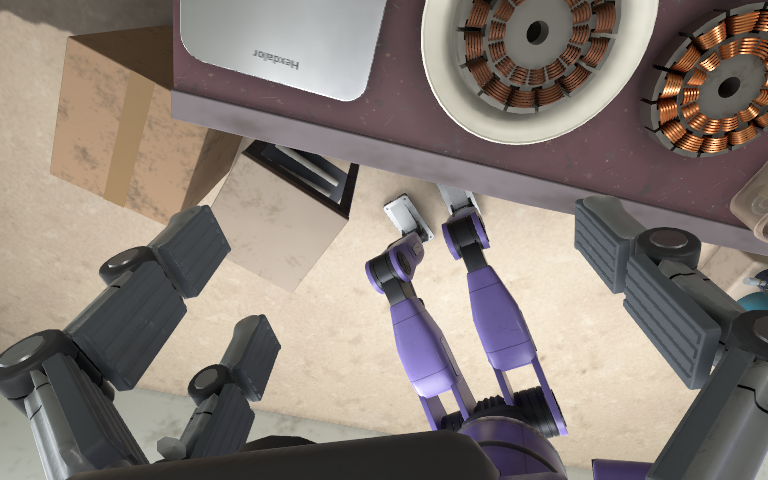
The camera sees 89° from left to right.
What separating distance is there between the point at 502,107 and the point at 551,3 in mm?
84

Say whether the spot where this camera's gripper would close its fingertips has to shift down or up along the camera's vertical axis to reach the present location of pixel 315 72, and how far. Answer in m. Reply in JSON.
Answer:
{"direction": "up", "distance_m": 0.158}

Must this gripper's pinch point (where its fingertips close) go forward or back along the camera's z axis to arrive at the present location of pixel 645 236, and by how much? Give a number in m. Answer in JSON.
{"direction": "back", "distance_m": 0.042}

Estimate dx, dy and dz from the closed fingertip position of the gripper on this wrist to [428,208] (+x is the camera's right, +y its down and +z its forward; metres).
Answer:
(0.152, -0.118, 1.255)

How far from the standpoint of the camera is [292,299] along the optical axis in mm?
1646

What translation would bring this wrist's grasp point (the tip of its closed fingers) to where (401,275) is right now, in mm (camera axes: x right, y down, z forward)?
(35, 80, 791)

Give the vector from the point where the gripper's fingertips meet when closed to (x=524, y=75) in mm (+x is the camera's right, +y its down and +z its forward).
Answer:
(114, -148, 186)

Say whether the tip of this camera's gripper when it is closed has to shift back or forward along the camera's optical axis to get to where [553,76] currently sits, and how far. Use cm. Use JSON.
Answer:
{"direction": "forward", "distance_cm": 18.3}

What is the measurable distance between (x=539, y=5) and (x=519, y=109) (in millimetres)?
81

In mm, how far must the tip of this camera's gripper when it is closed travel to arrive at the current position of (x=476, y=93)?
248

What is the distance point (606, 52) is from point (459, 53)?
0.401ft

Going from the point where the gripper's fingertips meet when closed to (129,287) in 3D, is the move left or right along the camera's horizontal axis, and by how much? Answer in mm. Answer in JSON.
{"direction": "left", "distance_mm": 74}

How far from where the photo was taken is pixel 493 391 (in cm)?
192.2

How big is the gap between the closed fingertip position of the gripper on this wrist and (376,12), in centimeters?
26.8

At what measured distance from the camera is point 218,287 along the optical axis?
1622 millimetres

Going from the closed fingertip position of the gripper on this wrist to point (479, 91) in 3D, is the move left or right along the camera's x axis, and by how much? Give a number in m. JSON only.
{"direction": "right", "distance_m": 0.080}

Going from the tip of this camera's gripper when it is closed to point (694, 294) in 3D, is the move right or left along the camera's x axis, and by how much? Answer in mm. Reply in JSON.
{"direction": "right", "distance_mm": 66}

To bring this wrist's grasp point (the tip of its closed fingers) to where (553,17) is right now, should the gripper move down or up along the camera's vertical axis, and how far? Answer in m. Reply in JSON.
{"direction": "up", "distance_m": 0.184}

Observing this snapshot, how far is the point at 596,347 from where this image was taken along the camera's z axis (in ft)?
5.74

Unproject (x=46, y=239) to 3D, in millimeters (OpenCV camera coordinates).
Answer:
(-1300, -2, 1517)
